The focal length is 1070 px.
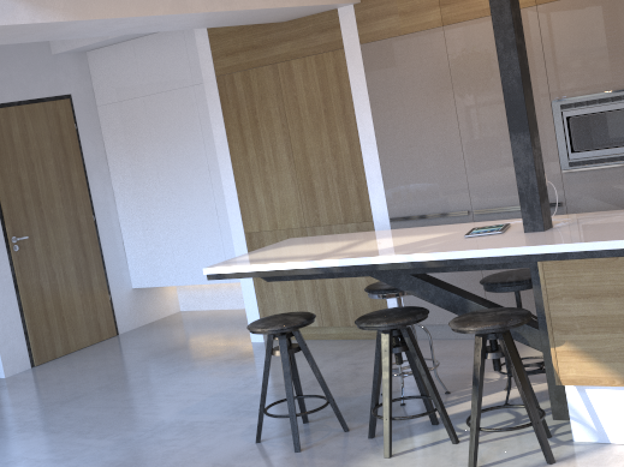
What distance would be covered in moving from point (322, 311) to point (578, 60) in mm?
2502

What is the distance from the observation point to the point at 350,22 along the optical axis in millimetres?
6979

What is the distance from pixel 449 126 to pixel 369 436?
2.27m

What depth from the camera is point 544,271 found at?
4656 millimetres

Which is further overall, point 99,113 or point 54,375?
point 99,113

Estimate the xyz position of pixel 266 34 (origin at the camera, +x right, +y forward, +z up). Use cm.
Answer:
(-32, 737, 138)

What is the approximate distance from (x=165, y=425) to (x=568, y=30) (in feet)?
10.6

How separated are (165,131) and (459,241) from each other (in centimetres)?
425

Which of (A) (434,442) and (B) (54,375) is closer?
(A) (434,442)

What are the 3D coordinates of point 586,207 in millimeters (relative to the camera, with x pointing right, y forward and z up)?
(1580, 6348, 152)

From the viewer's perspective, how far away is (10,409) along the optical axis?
712cm

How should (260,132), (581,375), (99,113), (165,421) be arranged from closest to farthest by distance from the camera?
1. (581,375)
2. (165,421)
3. (260,132)
4. (99,113)

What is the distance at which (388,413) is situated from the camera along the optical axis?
16.4 feet

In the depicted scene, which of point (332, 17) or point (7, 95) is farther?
point (7, 95)

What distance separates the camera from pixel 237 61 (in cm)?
756

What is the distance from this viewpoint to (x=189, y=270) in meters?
8.96

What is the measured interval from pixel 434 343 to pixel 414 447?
1.98 metres

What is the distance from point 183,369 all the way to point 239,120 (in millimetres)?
1823

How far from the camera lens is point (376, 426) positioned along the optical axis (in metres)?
5.48

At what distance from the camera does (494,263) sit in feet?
15.7

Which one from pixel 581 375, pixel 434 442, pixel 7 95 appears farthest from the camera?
pixel 7 95

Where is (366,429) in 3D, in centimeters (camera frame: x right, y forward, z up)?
(27, 547, -100)

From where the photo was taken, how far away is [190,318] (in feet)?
30.9
